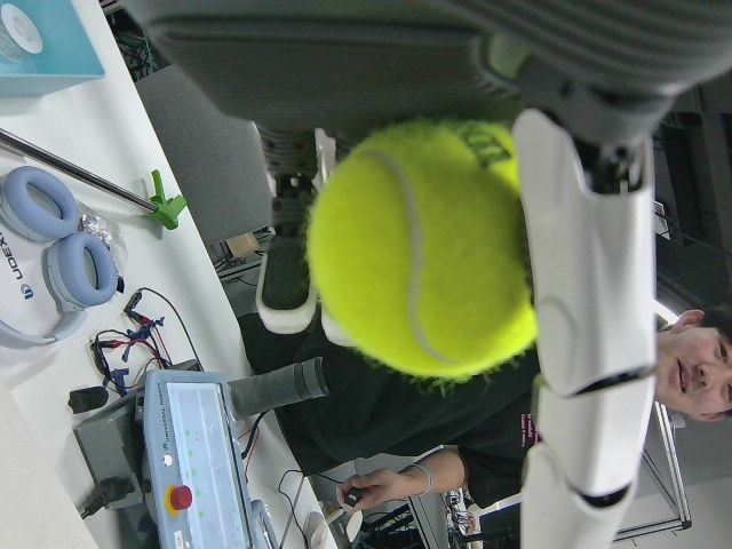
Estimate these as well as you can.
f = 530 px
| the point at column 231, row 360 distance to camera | 1040 millimeters |
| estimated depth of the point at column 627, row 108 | 68 millimeters |
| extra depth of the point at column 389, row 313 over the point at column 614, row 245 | 32 millimeters |
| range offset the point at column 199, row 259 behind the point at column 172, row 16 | 957 millimeters |
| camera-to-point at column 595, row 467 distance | 97 millimeters |
